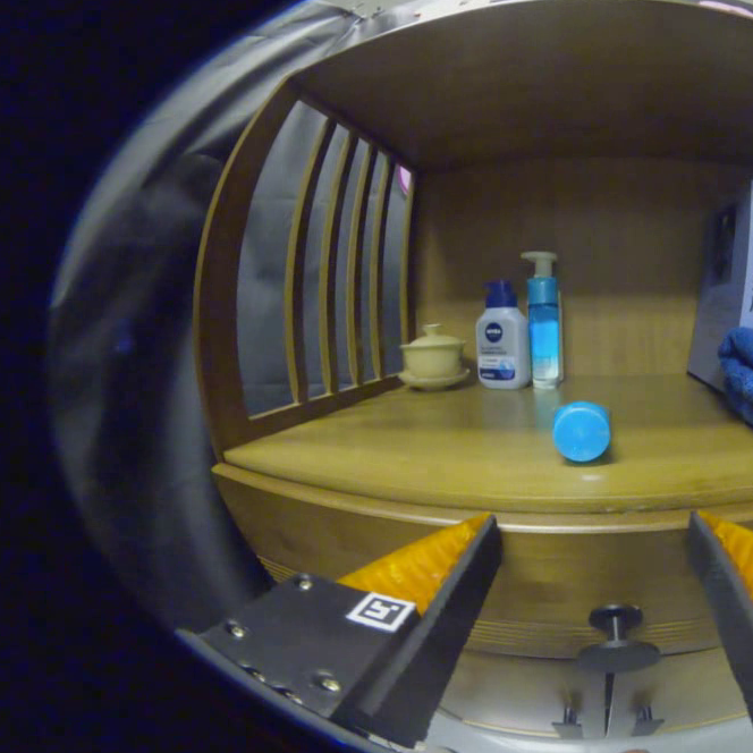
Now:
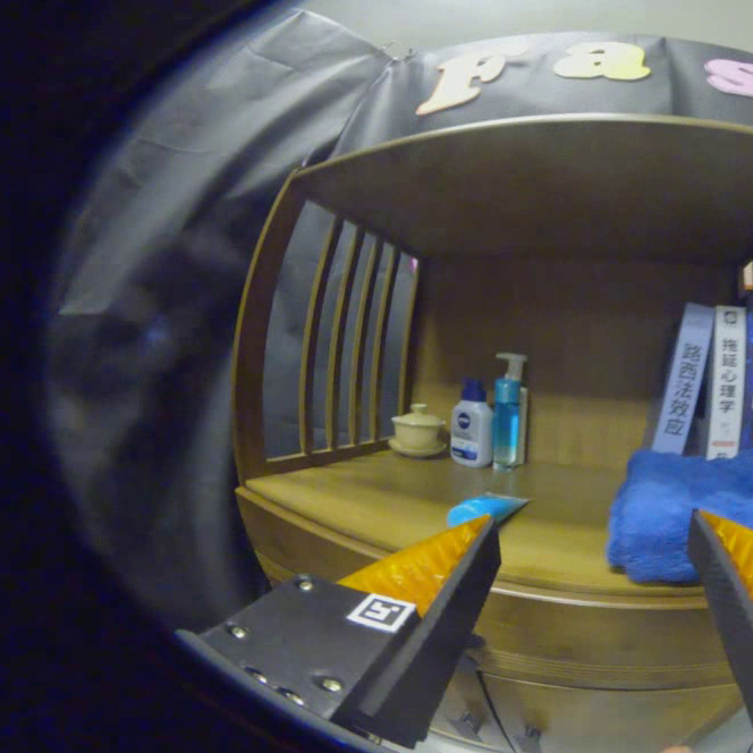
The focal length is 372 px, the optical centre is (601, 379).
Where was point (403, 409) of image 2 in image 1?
[409, 338]
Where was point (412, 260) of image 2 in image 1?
[405, 172]
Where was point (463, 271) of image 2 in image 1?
[464, 179]
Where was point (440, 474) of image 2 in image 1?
[468, 405]
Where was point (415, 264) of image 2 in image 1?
[409, 177]
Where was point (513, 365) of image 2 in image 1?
[541, 266]
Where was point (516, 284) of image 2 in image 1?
[529, 185]
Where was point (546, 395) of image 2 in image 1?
[579, 299]
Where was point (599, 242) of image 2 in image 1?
[628, 133]
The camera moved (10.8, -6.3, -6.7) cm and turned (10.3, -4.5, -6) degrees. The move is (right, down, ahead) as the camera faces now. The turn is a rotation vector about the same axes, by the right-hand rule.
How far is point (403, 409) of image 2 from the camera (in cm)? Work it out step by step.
Match in image 1: (409, 338)
Lens distortion: too large to triangulate
Estimated depth: about 58.7 cm
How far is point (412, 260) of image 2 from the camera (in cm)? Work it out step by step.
Match in image 1: (405, 172)
Lens distortion: too large to triangulate
Estimated depth: about 57.5 cm
